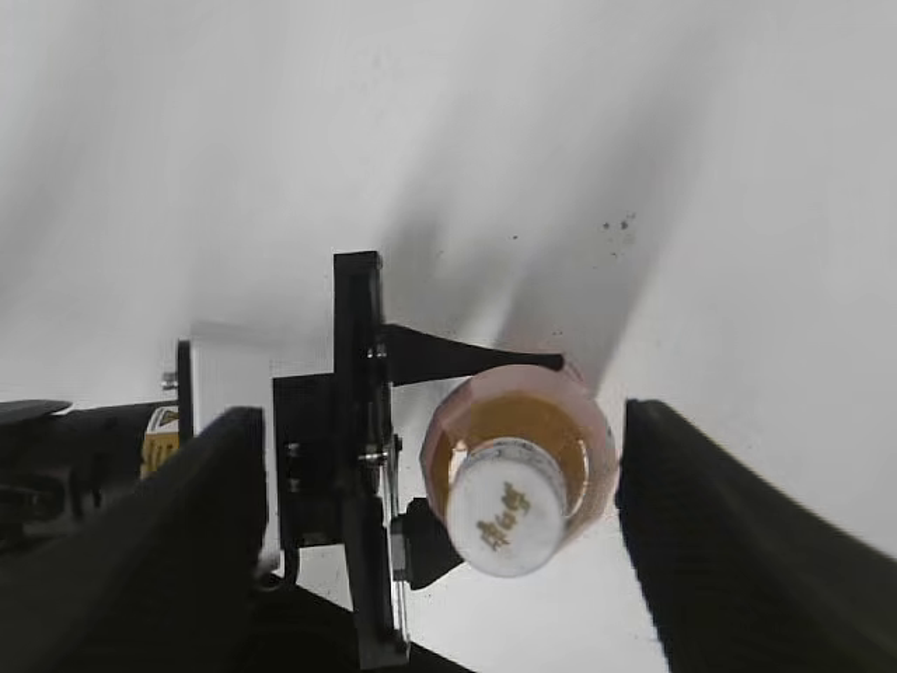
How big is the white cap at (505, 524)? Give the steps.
Physical span ≈ 3.4 cm
Edge pixels: (505, 438), (505, 576)
Apparent span = 576 − 438 = 138 px
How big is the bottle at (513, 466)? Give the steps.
Physical span ≈ 6.0 cm
Edge pixels: (436, 513), (601, 415)
Apparent span = √((601 − 436)² + (513 − 415)²) = 192 px
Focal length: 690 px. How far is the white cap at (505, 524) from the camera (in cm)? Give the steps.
Depth = focal length × physical span / apparent span = 690 × 3.4 / 138 = 17.0 cm
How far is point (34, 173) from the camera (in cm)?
43.3
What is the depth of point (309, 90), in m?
0.403
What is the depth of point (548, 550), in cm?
16.5
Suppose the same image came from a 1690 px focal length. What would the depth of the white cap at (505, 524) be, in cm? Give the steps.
Depth = focal length × physical span / apparent span = 1690 × 3.4 / 138 = 41.6 cm
